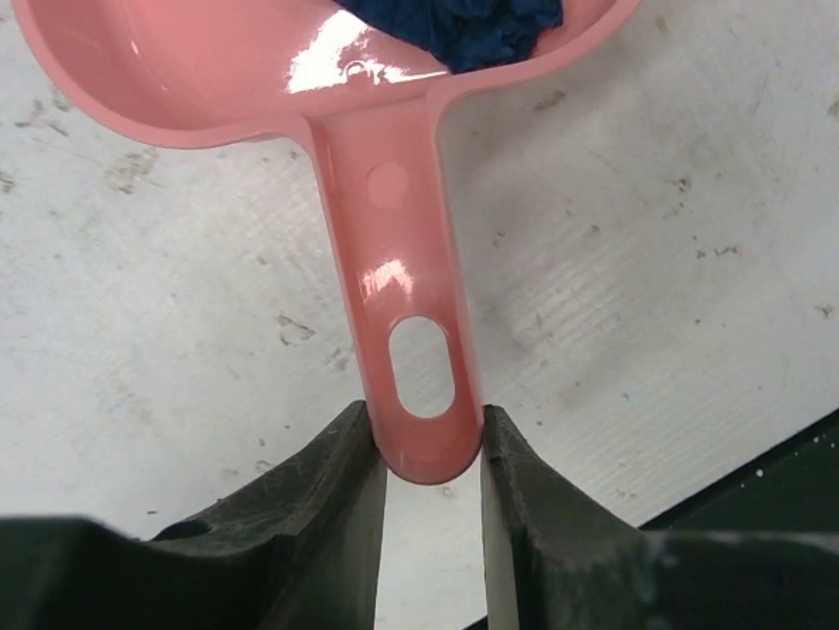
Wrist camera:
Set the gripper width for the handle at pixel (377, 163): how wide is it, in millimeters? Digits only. 24
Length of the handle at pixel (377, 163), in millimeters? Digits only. 78
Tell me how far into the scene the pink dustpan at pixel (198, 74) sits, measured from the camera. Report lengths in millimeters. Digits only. 153
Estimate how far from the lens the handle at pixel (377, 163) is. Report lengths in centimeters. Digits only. 12.2
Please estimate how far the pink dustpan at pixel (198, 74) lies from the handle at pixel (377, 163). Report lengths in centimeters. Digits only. 6.6
